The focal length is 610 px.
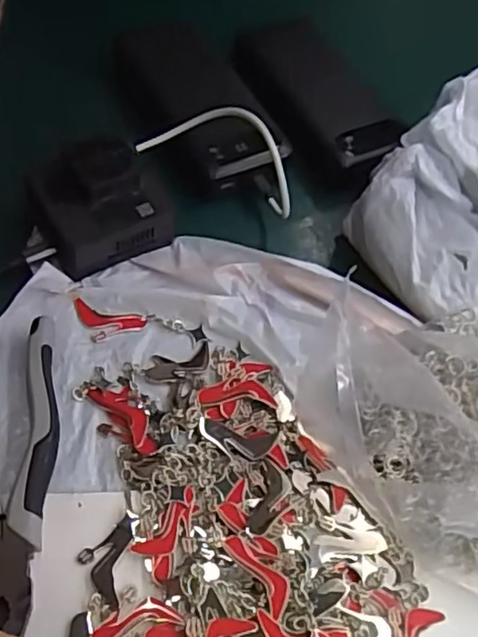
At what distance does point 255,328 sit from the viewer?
39.8cm

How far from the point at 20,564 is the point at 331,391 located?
19.7 centimetres

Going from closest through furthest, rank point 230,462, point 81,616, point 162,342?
1. point 81,616
2. point 230,462
3. point 162,342

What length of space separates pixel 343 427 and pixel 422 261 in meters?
0.116

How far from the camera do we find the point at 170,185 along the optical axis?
16.92 inches

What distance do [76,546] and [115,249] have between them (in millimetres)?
183

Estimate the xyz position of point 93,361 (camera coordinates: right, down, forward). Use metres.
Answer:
(-0.089, 0.029, 0.362)

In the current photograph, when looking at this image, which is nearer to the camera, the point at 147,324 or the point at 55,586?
the point at 55,586

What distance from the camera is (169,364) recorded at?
14.61 inches

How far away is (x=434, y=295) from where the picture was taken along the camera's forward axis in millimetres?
406

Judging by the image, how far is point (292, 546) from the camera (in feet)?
1.033

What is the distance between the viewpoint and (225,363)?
379mm

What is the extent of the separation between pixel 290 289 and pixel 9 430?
0.201 meters

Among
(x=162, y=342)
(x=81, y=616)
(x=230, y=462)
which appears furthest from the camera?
(x=162, y=342)

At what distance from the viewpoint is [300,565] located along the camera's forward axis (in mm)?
308

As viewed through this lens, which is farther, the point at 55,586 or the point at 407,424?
the point at 407,424

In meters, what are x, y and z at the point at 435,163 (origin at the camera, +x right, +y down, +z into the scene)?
(0.114, -0.086, 0.418)

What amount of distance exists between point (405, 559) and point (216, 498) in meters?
0.105

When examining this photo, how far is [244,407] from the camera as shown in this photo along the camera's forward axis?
0.362 m

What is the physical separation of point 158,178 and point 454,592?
30.4 centimetres

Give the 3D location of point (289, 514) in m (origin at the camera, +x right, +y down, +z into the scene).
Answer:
(0.026, 0.108, 0.322)

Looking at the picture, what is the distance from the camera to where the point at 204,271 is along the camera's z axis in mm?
407

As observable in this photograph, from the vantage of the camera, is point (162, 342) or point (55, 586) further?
point (162, 342)
